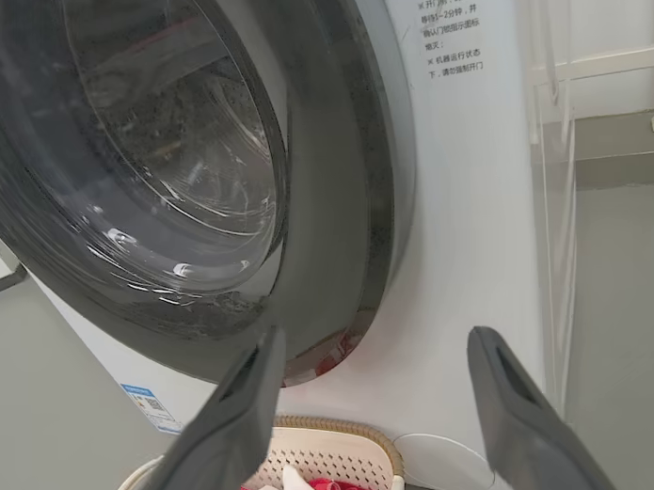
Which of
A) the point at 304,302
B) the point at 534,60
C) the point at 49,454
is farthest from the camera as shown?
the point at 49,454

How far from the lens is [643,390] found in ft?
1.73

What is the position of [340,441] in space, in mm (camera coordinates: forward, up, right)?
(472, -207, 14)

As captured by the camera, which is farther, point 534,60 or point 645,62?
point 645,62

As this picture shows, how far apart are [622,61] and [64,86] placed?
1002mm

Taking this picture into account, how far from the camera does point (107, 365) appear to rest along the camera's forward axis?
65.8 centimetres

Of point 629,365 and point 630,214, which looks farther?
point 630,214

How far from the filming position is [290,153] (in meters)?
0.27

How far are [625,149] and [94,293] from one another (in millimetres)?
981

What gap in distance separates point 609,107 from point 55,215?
1.10 m

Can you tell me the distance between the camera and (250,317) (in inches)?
15.56

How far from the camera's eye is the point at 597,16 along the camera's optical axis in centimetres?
94.7

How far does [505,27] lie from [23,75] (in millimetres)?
413

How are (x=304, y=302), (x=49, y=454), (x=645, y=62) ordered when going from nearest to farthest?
(x=304, y=302)
(x=49, y=454)
(x=645, y=62)

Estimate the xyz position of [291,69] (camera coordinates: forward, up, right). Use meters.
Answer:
(0.236, 0.088, -0.017)

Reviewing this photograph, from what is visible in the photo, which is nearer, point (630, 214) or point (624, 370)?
point (624, 370)

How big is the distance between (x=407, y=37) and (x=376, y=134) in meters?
0.06

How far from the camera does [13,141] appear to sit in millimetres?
456

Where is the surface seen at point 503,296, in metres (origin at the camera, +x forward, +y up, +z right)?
(0.305, -0.036, 0.121)

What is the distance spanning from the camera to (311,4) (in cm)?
21.1

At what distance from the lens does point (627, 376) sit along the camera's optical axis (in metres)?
0.55

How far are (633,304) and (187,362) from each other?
62.4 centimetres

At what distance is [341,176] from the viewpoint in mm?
260
